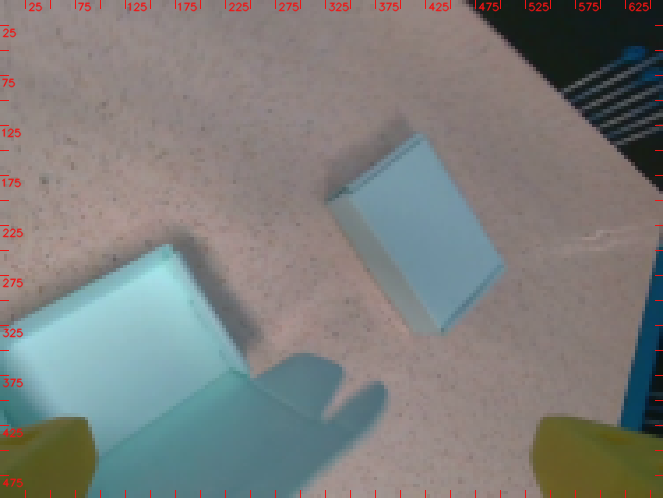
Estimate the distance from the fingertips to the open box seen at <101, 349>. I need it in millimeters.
264 millimetres
